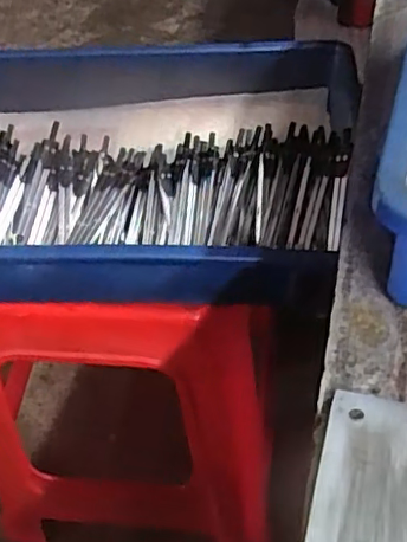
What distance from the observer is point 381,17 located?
49.1cm

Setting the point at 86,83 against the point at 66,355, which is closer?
the point at 66,355

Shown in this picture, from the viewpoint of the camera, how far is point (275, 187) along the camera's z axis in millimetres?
513

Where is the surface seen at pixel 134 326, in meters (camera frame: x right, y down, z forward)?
(-0.058, 0.046, 0.553)

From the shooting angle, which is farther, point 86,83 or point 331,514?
point 86,83

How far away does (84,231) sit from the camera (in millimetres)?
529

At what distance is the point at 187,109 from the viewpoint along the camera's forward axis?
0.681 m

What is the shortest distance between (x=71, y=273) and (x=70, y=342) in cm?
8.9

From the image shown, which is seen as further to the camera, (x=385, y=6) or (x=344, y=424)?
(x=385, y=6)

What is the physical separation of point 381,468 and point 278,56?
470 millimetres

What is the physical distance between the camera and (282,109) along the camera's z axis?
2.235 ft

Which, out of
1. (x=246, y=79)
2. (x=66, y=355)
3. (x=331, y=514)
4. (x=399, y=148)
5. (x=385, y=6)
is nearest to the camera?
(x=331, y=514)

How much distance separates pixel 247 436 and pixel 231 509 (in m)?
0.115

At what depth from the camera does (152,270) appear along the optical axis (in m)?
0.499

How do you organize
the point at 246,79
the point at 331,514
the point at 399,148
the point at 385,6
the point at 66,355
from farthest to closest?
the point at 246,79 → the point at 66,355 → the point at 385,6 → the point at 399,148 → the point at 331,514

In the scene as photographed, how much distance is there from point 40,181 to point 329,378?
1.092ft

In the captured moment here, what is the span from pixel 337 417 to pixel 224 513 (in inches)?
19.56

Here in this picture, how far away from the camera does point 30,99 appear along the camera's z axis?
68.3 centimetres

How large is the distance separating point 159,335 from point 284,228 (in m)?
0.138

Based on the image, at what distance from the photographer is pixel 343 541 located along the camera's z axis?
9.77 inches

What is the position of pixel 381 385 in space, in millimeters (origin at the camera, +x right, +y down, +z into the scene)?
(79, 51, 298)

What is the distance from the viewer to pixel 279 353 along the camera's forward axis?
1005 millimetres

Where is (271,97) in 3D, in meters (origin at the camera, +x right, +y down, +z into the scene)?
(0.068, -0.174, 0.676)
